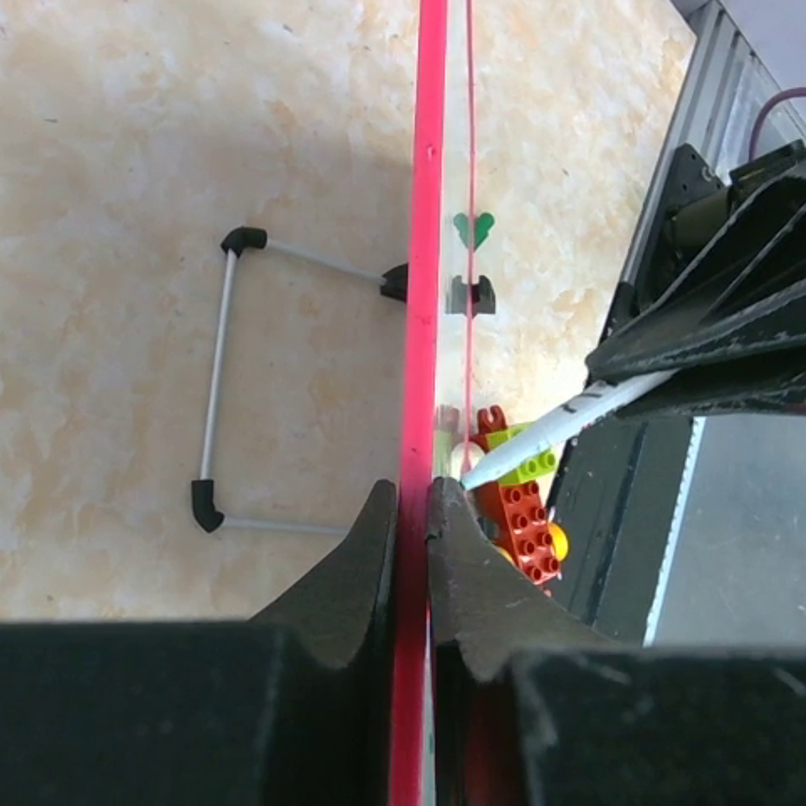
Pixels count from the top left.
[INFO] gripper advance to level with the marker: 0.06m
[INFO] the marker lateral offset: right: 0.05m
